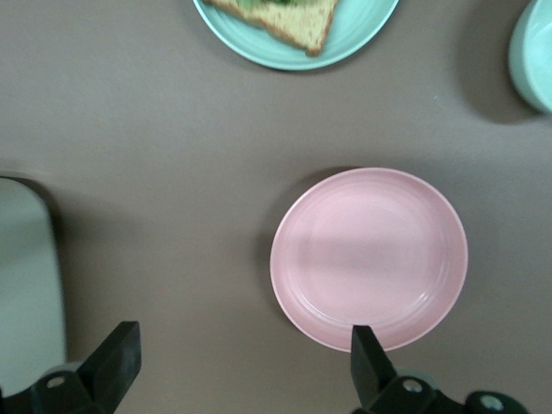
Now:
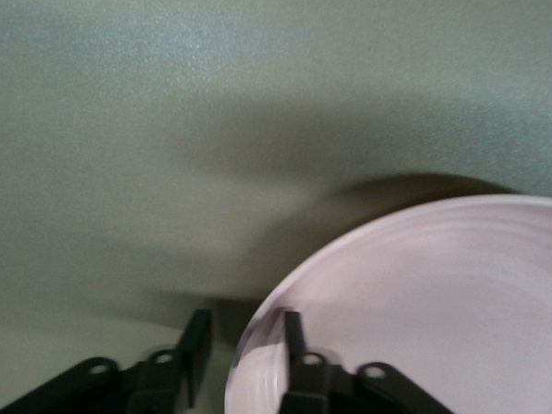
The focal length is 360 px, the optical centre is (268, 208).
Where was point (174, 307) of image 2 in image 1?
[242, 240]
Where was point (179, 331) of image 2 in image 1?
[244, 251]
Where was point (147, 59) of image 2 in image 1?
[225, 140]
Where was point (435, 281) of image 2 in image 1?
[348, 210]
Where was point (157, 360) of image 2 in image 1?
on the gripper
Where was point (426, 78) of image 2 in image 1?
[327, 133]
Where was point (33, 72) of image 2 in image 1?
[181, 150]
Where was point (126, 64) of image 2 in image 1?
[217, 142]
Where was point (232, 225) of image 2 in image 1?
[263, 199]
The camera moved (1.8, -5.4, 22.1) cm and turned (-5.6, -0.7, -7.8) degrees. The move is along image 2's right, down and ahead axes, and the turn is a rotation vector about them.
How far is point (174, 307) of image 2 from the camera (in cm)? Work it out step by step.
In image 1: (242, 240)
Lens distortion: small
With the camera's turn undone = (242, 240) rotated by (5.6, 0.7, 7.8) degrees = (245, 201)
Disparity in y = 201 − 307 = -106 px
Pixels from centre = 201 − 208 = -7 px
Depth = (focal length × move down − pixels from centre × move ahead) / disparity = (360 × (-5.4) − (-7) × 22.1) / (-106) = (-1944 − (-154.7)) / (-106) = -1789.3 / (-106) = 16.9 cm
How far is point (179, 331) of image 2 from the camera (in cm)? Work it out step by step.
In image 1: (244, 251)
Lens distortion: small
With the camera's turn undone = (244, 251) rotated by (5.6, 0.7, 7.8) degrees = (245, 212)
Disparity in y = 212 − 331 = -119 px
Pixels from centre = 212 − 208 = 4 px
Depth = (focal length × move down − pixels from centre × move ahead) / disparity = (360 × (-5.4) − 4 × 22.1) / (-119) = (-1944 − 88.4) / (-119) = -2032.4 / (-119) = 17.1 cm
